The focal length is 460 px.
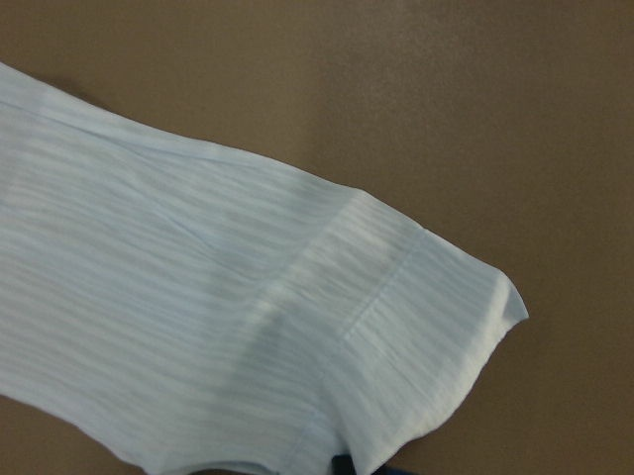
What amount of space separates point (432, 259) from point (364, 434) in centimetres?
6.7

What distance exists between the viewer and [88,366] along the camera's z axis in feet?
0.562

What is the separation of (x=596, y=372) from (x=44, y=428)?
0.209m

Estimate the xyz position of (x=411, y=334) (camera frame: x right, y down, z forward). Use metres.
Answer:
(0.034, 0.036, 0.166)

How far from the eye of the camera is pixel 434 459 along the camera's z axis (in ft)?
0.555

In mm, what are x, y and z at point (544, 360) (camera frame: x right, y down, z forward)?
(84, 46, 169)

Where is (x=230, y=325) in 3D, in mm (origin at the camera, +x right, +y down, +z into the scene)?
(-33, 33, 170)

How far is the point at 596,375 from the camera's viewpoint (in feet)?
0.553

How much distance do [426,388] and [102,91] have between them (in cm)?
16.6

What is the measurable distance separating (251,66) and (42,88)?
0.082 metres

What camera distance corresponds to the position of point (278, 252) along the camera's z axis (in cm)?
17.2

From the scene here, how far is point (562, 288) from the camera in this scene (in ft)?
0.558

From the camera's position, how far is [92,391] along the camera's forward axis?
170mm

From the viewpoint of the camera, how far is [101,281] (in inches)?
6.84

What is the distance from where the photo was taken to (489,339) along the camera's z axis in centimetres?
16.6

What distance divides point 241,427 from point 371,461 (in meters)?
0.048

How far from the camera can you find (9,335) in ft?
0.566

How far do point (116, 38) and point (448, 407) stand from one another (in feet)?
0.614
